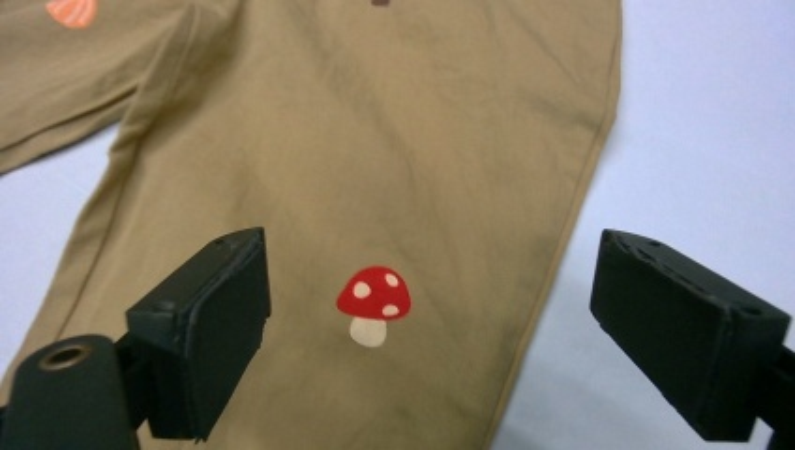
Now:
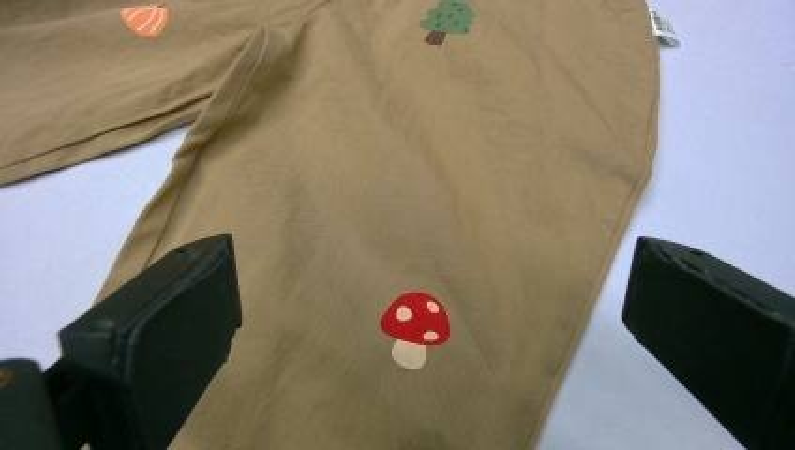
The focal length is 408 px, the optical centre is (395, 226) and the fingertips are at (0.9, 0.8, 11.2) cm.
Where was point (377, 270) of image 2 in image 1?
[331, 248]
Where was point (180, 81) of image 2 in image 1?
[114, 71]
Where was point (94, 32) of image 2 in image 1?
[20, 29]
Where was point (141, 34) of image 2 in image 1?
[70, 26]
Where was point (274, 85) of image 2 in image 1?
[214, 65]
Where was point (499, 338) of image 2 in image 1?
[462, 305]
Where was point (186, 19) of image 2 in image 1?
[116, 6]
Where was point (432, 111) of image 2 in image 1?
[382, 76]
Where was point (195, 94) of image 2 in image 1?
[132, 83]
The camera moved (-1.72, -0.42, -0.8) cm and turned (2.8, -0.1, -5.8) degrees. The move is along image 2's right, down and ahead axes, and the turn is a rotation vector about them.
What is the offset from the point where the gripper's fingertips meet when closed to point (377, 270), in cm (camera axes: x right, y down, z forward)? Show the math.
Same point in image 1: (331, 248)
Lens distortion: small
With the camera's turn undone = (331, 248) rotated by (-2.8, 0.1, 5.8) degrees = (329, 261)
Shift in x = 329 - 377 = -48 px
Pixels from centre = 329 - 395 = -66 px
Depth = (focal length * move right - pixels from centre * move ahead) / shift = (408 * (-1.72) - (-66) * (-0.8)) / (-48) = (-701.76 - 52.8) / (-48) = -754.56 / (-48) = 15.7 cm
Right of the camera = (x - centre x) * depth / focal length = (377 - 395) * 15.7 / 408 = -0.7 cm
Down from the camera = (y - centre y) * depth / focal length = (270 - 226) * 15.7 / 408 = 1.7 cm
From the fingertips = (right, down, depth) - fingertips = (-0.7, 1.7, 15.7) - (0.9, 0.8, 11.2) = (-1.6, 0.9, 4.5) cm
If I closed now, would that point be between the fingertips? no
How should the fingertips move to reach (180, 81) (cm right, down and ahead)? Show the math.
Same point in image 1: (114, 71)
Lens distortion: small
With the camera's turn undone = (114, 71) rotated by (-2.8, 0.1, 5.8) degrees = (136, 67)
Shift in x = 136 - 180 = -44 px
Pixels from centre = 136 - 395 = -259 px
Depth = (focal length * move right - pixels from centre * move ahead) / shift = (408 * (-1.72) - (-259) * (-0.8)) / (-44) = (-701.76 - 207.2) / (-44) = -908.96 / (-44) = 20.7 cm
Right of the camera = (x - centre x) * depth / focal length = (180 - 395) * 20.7 / 408 = -10.9 cm
Down from the camera = (y - centre y) * depth / focal length = (81 - 226) * 20.7 / 408 = -7.4 cm
From the fingertips = (right, down, depth) - fingertips = (-10.9, -7.4, 20.7) - (0.9, 0.8, 11.2) = (-11.8, -8.2, 9.5) cm
If I closed now, would that point be between the fingertips? no
